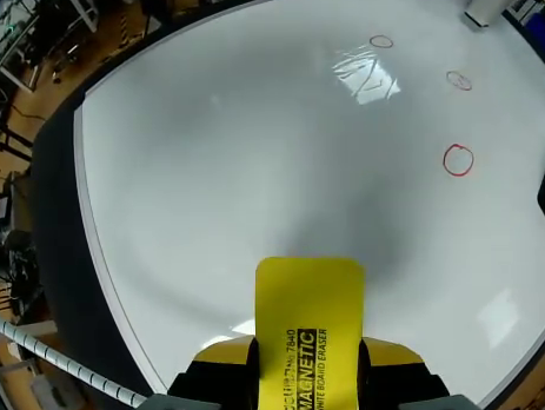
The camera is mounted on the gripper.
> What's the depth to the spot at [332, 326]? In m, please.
0.091
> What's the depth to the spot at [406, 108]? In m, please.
0.206
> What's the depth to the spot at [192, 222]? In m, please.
0.197
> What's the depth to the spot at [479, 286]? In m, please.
0.159
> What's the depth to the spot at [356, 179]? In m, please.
0.193
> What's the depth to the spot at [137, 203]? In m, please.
0.207
